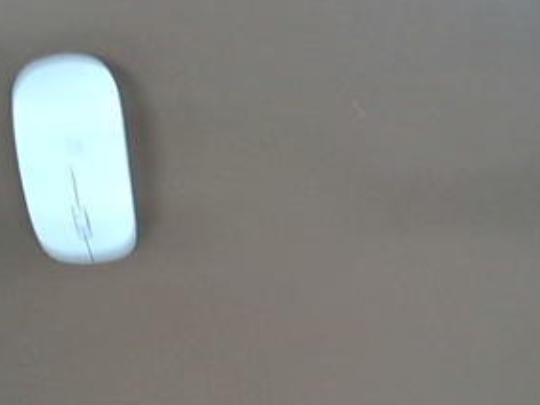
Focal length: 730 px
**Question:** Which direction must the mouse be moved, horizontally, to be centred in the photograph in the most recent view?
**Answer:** right

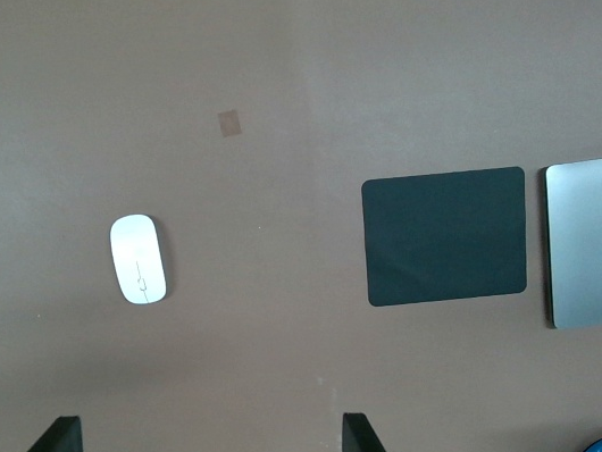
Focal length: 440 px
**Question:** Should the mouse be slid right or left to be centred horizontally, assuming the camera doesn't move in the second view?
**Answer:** right

